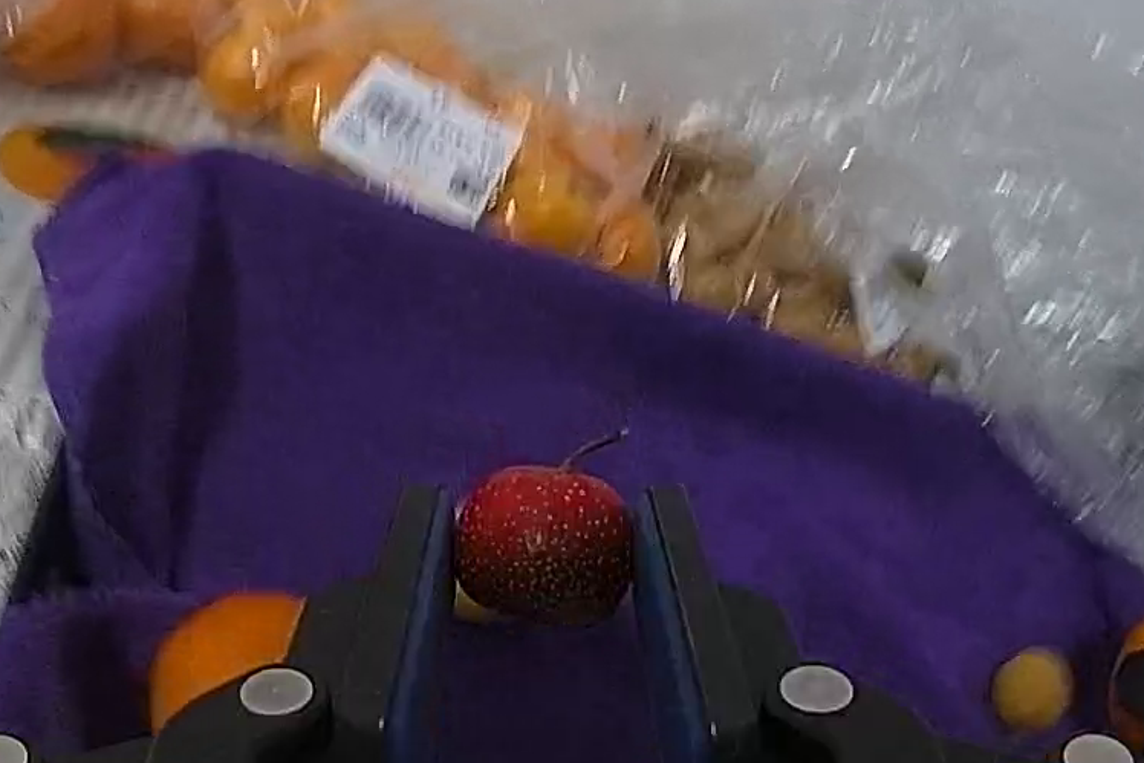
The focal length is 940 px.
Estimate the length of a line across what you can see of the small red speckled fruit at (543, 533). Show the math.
Real size: about 2.1 cm
Edge pixels: (543, 467), (543, 624)
Size in pixels = 624 - 467 = 157 px
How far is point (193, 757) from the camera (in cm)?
6.6
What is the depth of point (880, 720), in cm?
7.2
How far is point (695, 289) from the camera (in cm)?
31.9
